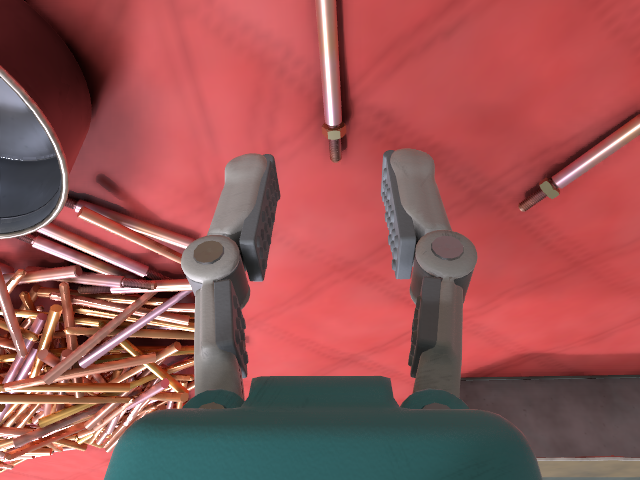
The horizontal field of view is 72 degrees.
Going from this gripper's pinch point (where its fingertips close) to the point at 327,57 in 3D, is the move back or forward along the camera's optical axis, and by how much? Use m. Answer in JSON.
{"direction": "forward", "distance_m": 0.062}

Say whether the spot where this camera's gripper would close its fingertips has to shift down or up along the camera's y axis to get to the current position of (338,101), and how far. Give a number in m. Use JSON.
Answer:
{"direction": "up", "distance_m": 0.050}

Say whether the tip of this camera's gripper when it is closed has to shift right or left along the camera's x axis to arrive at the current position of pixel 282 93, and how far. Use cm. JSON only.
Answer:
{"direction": "left", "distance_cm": 2.0}

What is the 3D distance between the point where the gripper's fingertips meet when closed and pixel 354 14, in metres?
0.097

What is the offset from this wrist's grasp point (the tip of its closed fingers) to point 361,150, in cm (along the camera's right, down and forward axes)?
(1.9, -3.4, 10.4)

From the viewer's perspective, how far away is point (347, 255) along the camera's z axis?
28.4 centimetres

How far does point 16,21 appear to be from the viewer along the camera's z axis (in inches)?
6.47

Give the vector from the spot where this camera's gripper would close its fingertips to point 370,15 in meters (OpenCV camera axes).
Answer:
(0.018, -0.078, 0.057)

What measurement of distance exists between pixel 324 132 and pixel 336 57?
0.119 ft

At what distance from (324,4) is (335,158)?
0.072 metres

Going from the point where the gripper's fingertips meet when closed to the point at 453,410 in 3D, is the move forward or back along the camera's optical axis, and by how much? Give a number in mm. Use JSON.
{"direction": "back", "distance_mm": 59}

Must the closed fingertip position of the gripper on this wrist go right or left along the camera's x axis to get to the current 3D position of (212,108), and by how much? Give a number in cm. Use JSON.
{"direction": "left", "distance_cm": 5.4}

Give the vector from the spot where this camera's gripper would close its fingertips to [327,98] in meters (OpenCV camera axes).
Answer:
(0.001, -0.051, 0.075)

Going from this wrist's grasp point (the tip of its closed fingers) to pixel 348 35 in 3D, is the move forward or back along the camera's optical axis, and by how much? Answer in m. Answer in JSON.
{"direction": "forward", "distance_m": 0.063}

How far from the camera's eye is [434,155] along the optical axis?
0.747 feet

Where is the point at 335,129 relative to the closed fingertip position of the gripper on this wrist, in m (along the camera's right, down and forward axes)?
(0.005, -0.040, 0.085)

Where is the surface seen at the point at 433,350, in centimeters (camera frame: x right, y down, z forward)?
(2.1, 2.0, 8.0)

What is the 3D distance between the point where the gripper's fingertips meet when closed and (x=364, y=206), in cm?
13.4

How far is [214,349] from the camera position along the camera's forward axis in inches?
3.23
